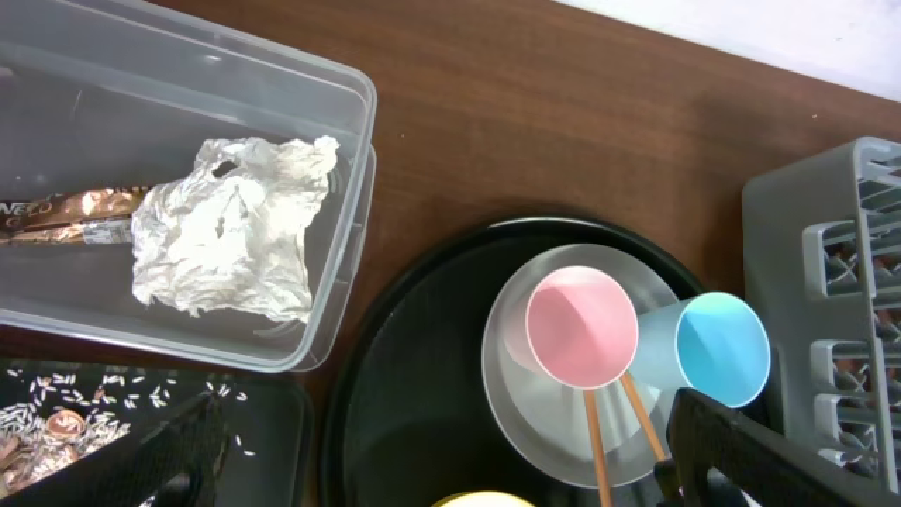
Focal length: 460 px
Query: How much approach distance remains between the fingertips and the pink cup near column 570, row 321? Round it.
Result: 18 centimetres
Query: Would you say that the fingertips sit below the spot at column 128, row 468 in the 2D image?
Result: Nope
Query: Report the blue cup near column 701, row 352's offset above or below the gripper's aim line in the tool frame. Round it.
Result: 14 centimetres down
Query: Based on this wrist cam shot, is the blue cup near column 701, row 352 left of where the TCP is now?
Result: Nope
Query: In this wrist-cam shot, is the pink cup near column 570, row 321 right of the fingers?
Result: Yep
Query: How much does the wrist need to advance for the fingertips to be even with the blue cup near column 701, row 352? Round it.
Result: 20 centimetres
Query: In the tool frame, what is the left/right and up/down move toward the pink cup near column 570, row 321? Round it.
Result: 8 centimetres right / 10 centimetres down
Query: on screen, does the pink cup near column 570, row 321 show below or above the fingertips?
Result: Above
